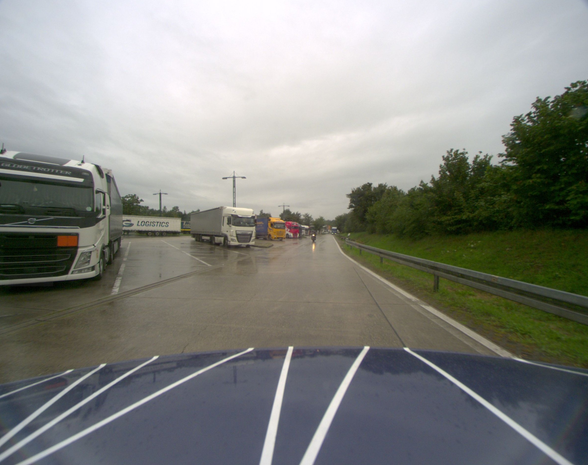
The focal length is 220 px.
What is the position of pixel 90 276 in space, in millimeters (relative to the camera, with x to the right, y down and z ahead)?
(-5815, 1242, 6331)

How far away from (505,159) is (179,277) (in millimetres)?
12389

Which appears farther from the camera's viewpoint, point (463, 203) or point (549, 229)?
point (463, 203)

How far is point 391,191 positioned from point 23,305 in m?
32.1

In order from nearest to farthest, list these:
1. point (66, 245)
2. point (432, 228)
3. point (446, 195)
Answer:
point (66, 245) < point (446, 195) < point (432, 228)

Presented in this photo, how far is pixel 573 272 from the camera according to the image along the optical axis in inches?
212

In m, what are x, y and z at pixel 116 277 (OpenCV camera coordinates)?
(-6.59, 1.68, 8.24)

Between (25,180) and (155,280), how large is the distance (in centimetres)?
419

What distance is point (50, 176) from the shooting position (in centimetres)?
585

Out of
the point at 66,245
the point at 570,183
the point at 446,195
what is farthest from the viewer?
the point at 446,195

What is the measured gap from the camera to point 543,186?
722cm

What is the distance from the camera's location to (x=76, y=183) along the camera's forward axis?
6.18 m

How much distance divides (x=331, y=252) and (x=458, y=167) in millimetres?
8994

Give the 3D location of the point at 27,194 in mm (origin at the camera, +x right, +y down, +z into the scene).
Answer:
(-6959, -999, 5802)

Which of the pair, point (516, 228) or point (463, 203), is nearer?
point (516, 228)

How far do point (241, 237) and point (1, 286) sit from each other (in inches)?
619

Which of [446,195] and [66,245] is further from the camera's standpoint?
[446,195]

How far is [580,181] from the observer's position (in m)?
6.22

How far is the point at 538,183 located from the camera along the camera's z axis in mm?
6732

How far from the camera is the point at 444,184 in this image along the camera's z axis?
11.2m

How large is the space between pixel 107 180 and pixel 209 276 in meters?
5.43

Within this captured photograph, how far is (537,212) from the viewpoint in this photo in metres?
7.46

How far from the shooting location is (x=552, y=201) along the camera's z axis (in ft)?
23.1
